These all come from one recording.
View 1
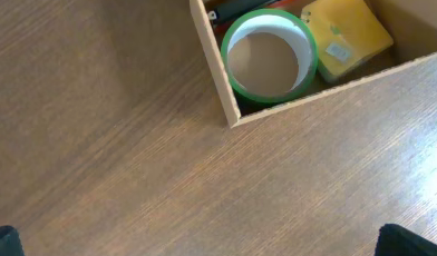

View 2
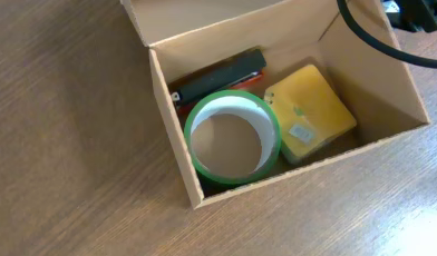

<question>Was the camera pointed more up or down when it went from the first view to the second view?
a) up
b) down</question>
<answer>a</answer>
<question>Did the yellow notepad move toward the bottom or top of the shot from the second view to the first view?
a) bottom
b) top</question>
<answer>b</answer>
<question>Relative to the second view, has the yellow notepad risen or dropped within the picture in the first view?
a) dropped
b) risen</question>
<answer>b</answer>
